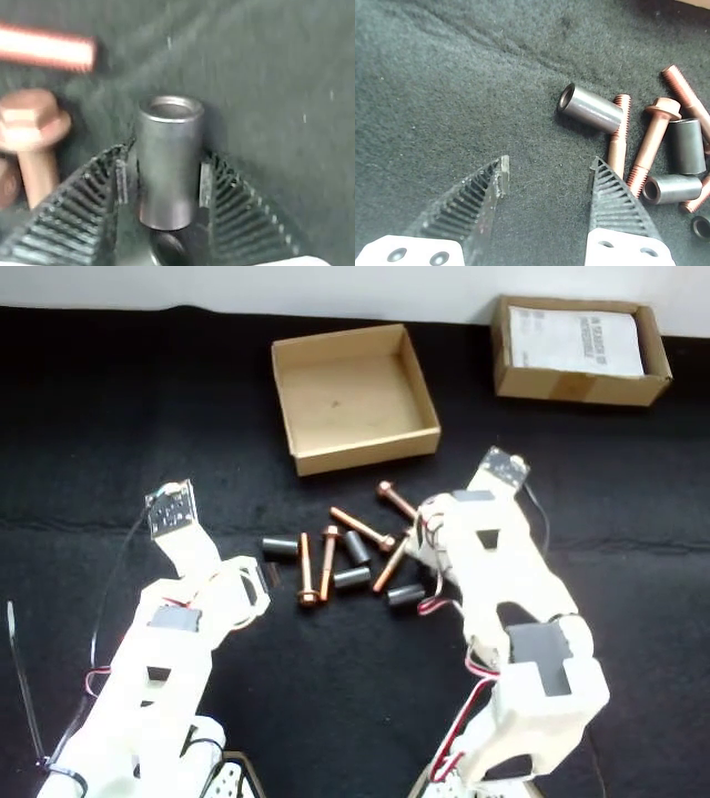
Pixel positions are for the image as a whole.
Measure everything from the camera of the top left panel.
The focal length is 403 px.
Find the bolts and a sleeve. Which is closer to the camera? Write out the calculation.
Bolts: at (27, 126), depth ≈ 13.9 cm
Sleeve: at (170, 134), depth ≈ 11.8 cm
Comparison: 11.8 < 13.9
Answer: sleeve
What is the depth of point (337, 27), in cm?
12.7
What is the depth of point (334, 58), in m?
0.131
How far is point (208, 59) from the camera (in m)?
0.137
